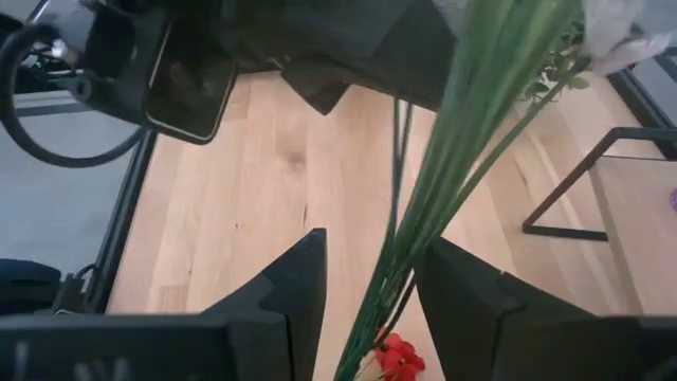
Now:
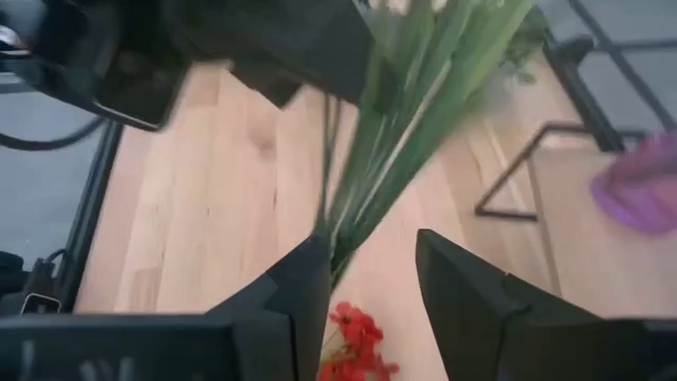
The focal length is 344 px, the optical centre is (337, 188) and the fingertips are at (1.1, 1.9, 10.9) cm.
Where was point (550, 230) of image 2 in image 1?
[622, 242]
